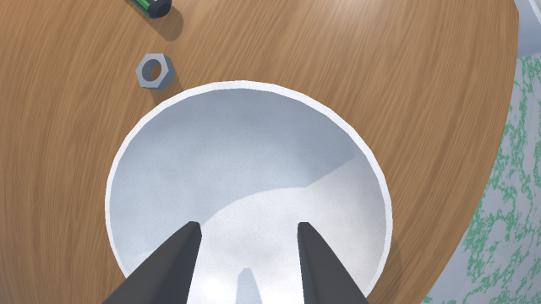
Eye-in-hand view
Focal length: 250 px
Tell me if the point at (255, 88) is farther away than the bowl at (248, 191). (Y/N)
N
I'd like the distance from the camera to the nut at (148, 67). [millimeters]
125 mm
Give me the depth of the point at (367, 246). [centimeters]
10.4 cm
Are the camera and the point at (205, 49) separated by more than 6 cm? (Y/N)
Y
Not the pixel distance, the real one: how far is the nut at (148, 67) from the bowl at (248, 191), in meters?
0.091 m
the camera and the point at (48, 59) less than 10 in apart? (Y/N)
Y
